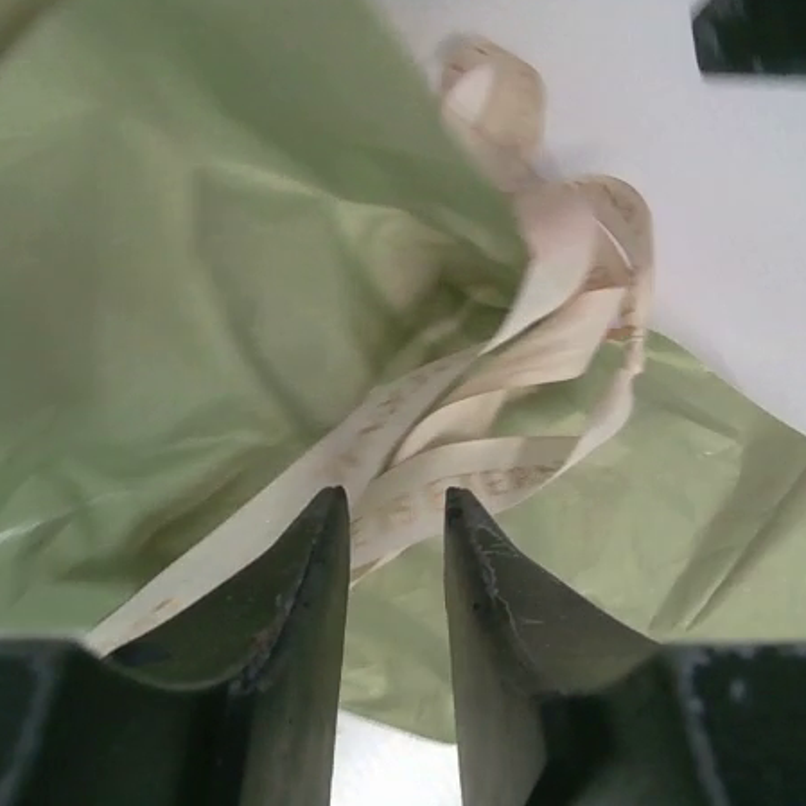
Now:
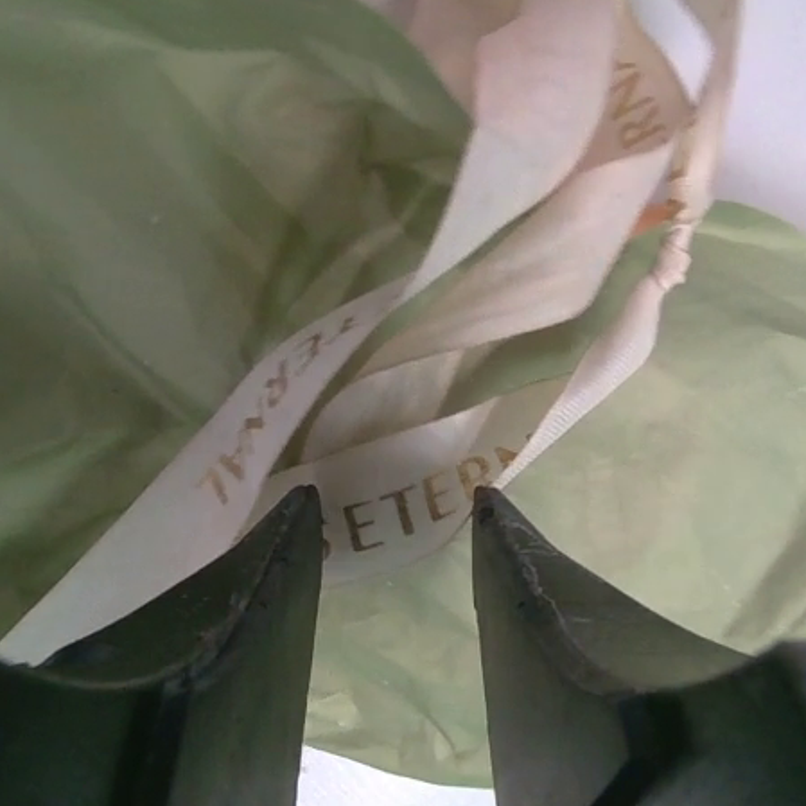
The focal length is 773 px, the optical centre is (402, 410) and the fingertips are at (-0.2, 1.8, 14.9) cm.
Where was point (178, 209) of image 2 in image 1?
[328, 297]
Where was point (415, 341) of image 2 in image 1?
[484, 382]
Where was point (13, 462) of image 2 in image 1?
[186, 452]
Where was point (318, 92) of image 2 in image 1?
[420, 237]
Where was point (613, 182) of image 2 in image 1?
[599, 301]
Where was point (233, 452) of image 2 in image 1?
[349, 450]
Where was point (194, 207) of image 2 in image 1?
[338, 297]
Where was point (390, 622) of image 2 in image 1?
[429, 595]
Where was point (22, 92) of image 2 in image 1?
[239, 215]
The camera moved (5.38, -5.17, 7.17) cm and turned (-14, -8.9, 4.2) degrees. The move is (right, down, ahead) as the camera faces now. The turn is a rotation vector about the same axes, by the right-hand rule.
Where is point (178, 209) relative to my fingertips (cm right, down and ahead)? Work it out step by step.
In image 1: (328, 297)
Lens distortion: small
With the camera's turn undone = (328, 297) rotated by (14, 8.9, -4.2) degrees = (432, 95)
Disparity in x = 432 - 178 = 254 px
Pixels from centre = 432 - 402 = 30 px
Depth = (focal length * move right - pixels from centre * move ahead) / disparity = (773 * 5.38 - 30 * 7.17) / 254 = (4158.74 - 215.1) / 254 = 3943.64 / 254 = 15.5 cm
Right of the camera = (x - centre x) * depth / focal length = (178 - 402) * 15.5 / 773 = -4.5 cm
Down from the camera = (y - centre y) * depth / focal length = (209 - 410) * 15.5 / 773 = -4.0 cm
From the fingertips = (right, down, depth) - fingertips = (-4.5, -4.0, 15.5) - (-0.2, 1.8, 14.9) = (-4.3, -5.8, 0.6) cm
If I closed now, would that point be between the fingertips? no
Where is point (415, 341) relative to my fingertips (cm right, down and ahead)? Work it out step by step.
In image 1: (484, 382)
Lens distortion: small
With the camera's turn undone = (484, 382) rotated by (14, 8.9, -4.2) degrees = (605, 172)
Disparity in x = 605 - 415 = 190 px
Pixels from centre = 605 - 402 = 203 px
Depth = (focal length * move right - pixels from centre * move ahead) / disparity = (773 * 5.38 - 203 * 7.17) / 190 = (4158.74 - 1455.51) / 190 = 2703.23 / 190 = 14.2 cm
Right of the camera = (x - centre x) * depth / focal length = (415 - 402) * 14.2 / 773 = 0.2 cm
Down from the camera = (y - centre y) * depth / focal length = (341 - 410) * 14.2 / 773 = -1.3 cm
From the fingertips = (right, down, depth) - fingertips = (0.2, -1.3, 14.2) - (-0.2, 1.8, 14.9) = (0.4, -3.1, -0.7) cm
If I closed now, would that point be between the fingertips? no
